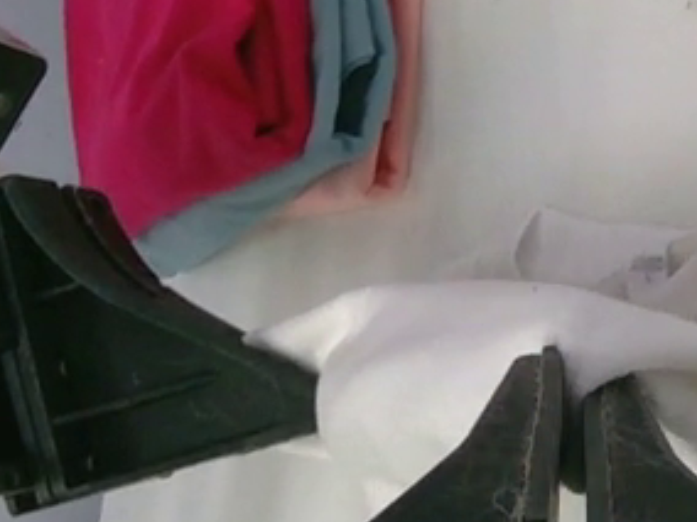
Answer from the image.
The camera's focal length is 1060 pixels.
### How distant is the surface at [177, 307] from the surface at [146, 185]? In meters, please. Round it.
The surface at [146, 185] and the surface at [177, 307] sit about 0.15m from each other.

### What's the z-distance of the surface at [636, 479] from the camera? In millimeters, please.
From the lens, the surface at [636, 479] is about 95mm away.

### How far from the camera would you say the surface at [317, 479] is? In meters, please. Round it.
The surface at [317, 479] appears at a camera distance of 0.50m.

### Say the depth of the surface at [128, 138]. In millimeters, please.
The depth of the surface at [128, 138] is 488mm.

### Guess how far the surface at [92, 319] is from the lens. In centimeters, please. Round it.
Along the camera's viewing axis, the surface at [92, 319] is 35cm out.

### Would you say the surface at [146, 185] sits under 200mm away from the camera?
No

